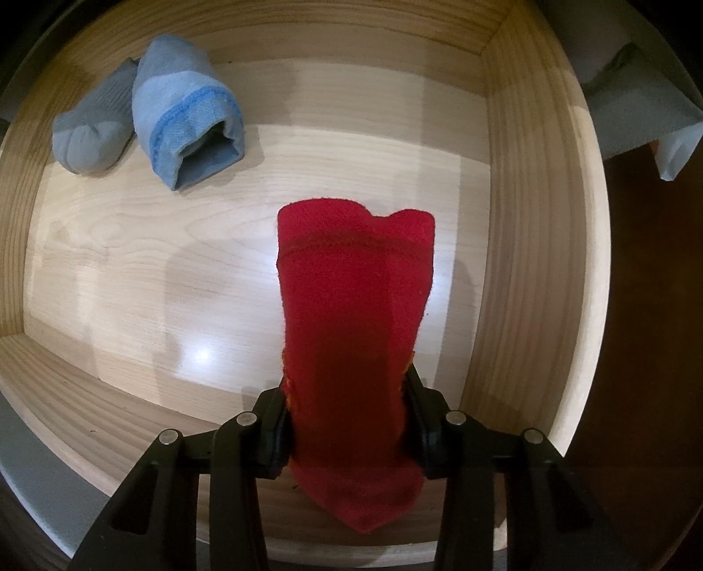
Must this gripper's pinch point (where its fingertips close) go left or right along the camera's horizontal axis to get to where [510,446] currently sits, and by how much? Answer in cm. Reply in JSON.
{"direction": "right", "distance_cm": 4.9}

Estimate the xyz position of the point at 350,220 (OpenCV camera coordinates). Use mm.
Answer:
(0, -26, 88)

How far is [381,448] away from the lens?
3.29 inches

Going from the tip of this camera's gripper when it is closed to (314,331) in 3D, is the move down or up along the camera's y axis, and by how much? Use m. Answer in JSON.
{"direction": "up", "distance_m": 0.026}

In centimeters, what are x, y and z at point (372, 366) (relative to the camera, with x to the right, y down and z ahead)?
(0.8, 2.2, 8.6)

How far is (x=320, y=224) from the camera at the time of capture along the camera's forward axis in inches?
3.44

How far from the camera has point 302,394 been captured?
86 millimetres

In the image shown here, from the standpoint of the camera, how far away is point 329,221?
87 millimetres

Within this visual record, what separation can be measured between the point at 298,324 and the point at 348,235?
0.034 metres

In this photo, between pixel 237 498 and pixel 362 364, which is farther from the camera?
pixel 362 364

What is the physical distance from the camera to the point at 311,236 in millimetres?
88

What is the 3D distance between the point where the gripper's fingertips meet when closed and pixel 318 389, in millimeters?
46

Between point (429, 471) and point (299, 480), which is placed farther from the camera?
point (299, 480)

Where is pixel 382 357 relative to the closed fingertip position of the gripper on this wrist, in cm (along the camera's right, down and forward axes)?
(1.0, -1.7, -4.2)

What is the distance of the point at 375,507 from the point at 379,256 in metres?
0.096

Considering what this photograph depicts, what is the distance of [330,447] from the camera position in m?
0.084

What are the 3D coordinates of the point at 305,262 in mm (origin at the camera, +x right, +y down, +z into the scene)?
(-14, -12, 88)

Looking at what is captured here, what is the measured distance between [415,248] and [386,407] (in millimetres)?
56

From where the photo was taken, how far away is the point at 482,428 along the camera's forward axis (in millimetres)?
69

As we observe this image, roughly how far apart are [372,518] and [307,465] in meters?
0.037

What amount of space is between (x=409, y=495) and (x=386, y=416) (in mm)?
41

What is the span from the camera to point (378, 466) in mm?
83

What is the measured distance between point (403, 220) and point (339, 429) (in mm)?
76

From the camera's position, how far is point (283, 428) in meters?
0.078
